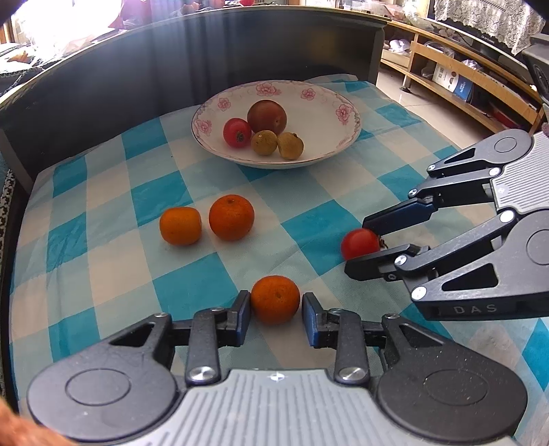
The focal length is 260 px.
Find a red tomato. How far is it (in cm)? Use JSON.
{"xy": [360, 244], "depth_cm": 16.1}
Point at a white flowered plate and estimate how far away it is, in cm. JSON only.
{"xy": [329, 100], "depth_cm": 27.1}
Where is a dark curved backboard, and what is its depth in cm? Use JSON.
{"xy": [137, 69], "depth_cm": 21.8}
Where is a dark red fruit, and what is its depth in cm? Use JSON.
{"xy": [267, 117], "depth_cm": 23.1}
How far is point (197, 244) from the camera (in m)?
0.190
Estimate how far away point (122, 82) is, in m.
0.220
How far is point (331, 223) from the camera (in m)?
0.201
